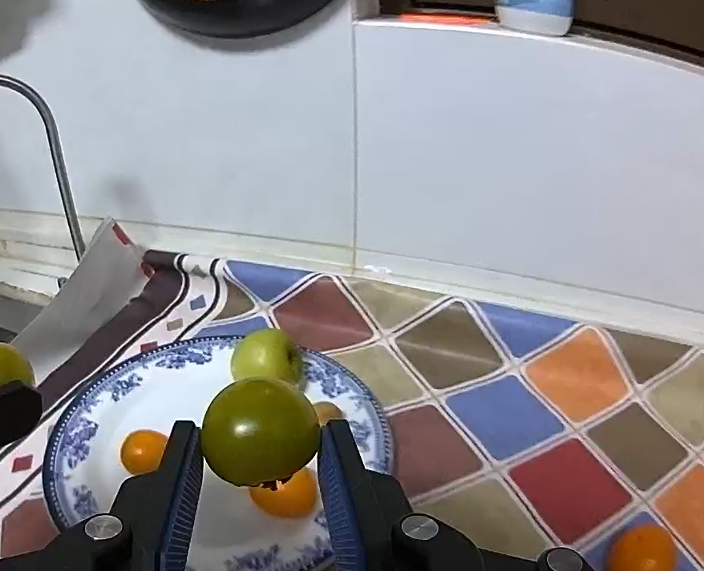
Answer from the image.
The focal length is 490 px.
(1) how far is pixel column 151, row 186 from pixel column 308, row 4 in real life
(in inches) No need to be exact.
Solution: 9
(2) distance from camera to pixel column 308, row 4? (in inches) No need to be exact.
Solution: 12
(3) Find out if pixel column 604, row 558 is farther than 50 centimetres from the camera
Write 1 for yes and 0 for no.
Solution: 0
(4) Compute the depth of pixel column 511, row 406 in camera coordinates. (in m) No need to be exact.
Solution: 0.34
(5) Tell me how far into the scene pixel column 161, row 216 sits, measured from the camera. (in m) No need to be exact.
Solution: 0.46
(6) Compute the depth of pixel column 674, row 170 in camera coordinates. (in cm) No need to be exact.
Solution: 31
